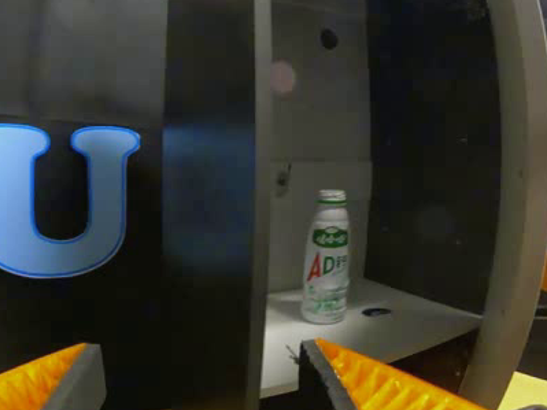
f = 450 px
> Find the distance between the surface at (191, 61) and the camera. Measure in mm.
500 millimeters
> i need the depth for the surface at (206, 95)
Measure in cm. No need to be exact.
45 centimeters
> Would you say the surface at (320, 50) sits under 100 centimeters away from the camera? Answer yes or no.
yes
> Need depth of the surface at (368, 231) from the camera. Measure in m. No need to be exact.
0.82 meters
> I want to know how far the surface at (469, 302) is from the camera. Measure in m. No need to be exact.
0.59 meters
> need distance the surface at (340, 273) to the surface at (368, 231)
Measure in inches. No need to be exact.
10 inches
